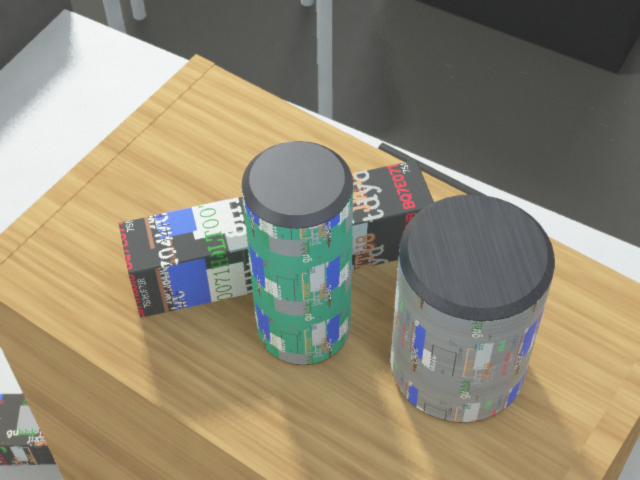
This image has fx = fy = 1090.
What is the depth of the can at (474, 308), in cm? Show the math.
Actual span ≈ 7.1 cm
Endpoints: (395, 302), (542, 314)
Apparent span = √((542 − 395)² + (314 − 302)²) = 147 px
Depth = focal length × actual span ÷ apparent span = 1090 × 7.1 ÷ 147 = 52.6 cm
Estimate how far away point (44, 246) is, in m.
0.658
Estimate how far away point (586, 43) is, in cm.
231.2
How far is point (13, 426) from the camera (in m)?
0.880
